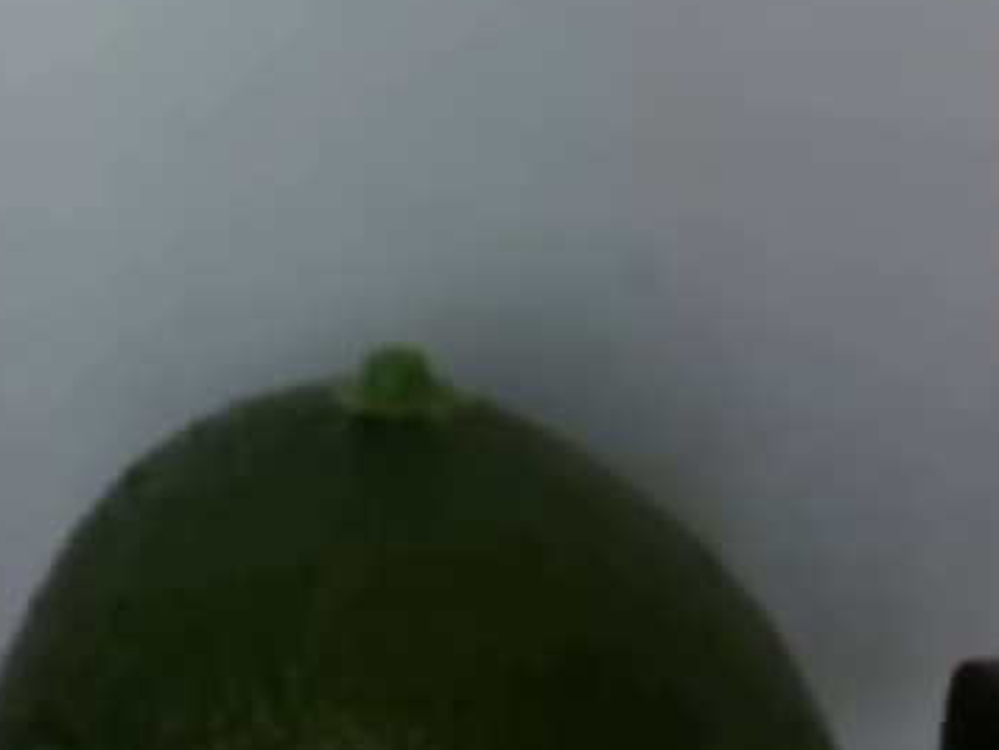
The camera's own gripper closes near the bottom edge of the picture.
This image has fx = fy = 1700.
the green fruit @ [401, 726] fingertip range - 1.3 in
